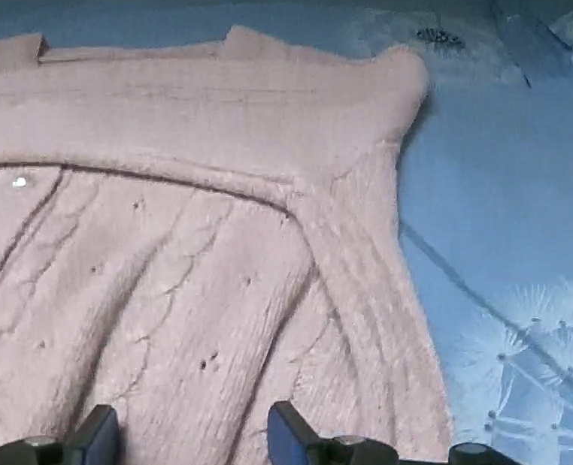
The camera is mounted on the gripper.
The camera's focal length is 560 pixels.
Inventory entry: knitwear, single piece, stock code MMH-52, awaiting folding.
Query: Compute the depth difference, the small pink knit cardigan at pixel <49, 241> minus point <186, 372>. Reply in plain English.
Result: 59 mm farther.
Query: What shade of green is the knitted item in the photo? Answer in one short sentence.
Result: The knitted item isn't green; it is pale pink.
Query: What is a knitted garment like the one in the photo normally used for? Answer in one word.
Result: Wearing
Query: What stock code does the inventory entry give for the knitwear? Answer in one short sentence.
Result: The stock code is MMH-52.
Query: How much distance separates the camera from the blue bedsheet at pixel <559, 241>? Reply in plain English.
Result: Depth: 263 mm.
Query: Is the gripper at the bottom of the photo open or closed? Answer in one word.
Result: Open
Query: Between point <309, 141> and point <270, 367>, which is further from where the shot was taken? Reply in plain English.
Result: Point <309, 141>, I'd say.
